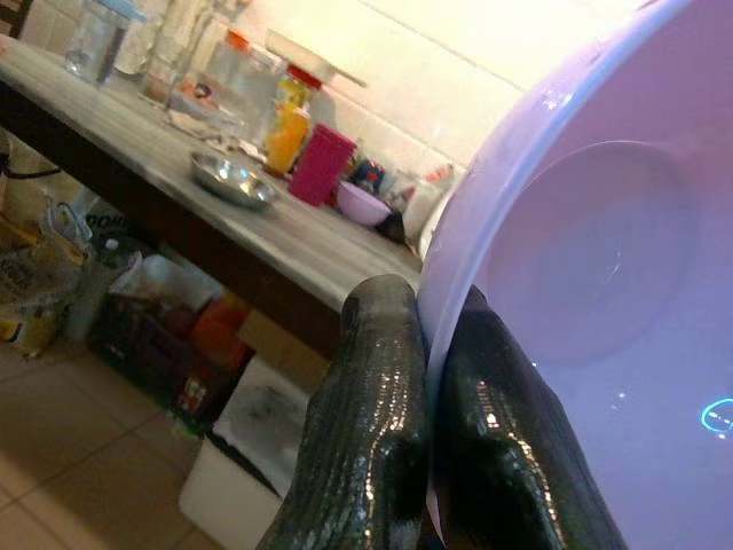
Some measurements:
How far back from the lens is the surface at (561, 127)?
I'd estimate 6.0 centimetres.

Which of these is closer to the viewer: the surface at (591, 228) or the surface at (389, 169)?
Looks like the surface at (591, 228).

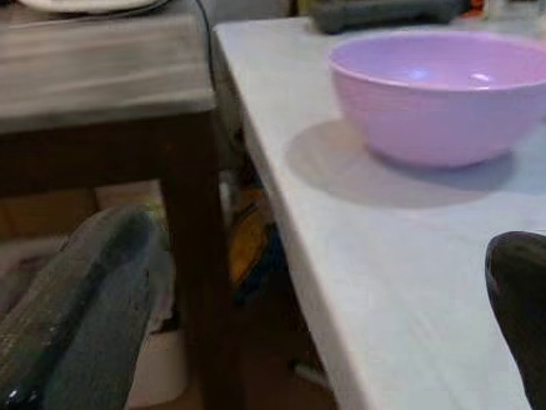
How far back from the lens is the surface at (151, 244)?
I'd estimate 9.5 centimetres.

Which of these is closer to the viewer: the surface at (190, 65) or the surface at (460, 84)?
Looks like the surface at (460, 84).

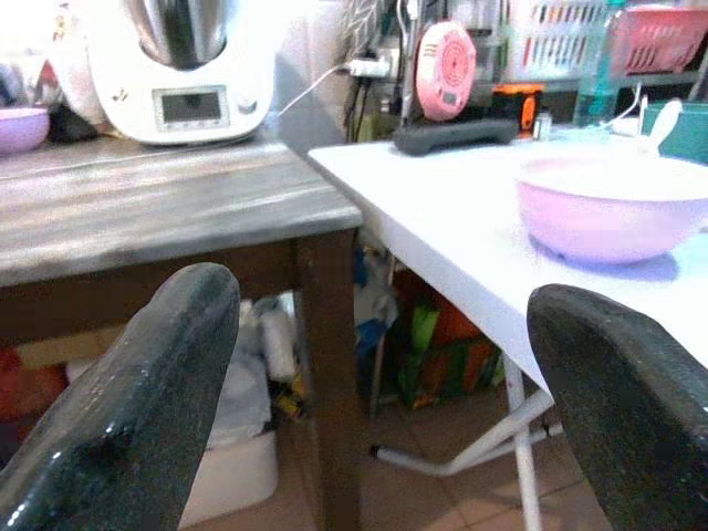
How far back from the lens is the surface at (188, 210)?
I'd estimate 46.9 centimetres.

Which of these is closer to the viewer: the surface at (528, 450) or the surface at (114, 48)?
Looks like the surface at (528, 450).

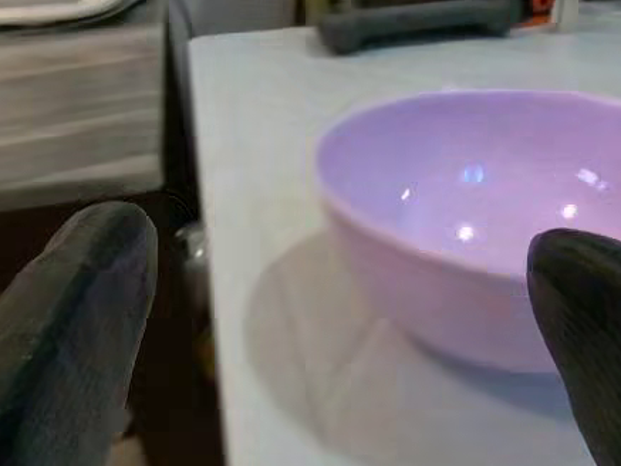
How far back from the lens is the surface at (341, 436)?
I'd estimate 17.9 centimetres.

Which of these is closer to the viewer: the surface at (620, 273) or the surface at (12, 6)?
Looks like the surface at (620, 273).

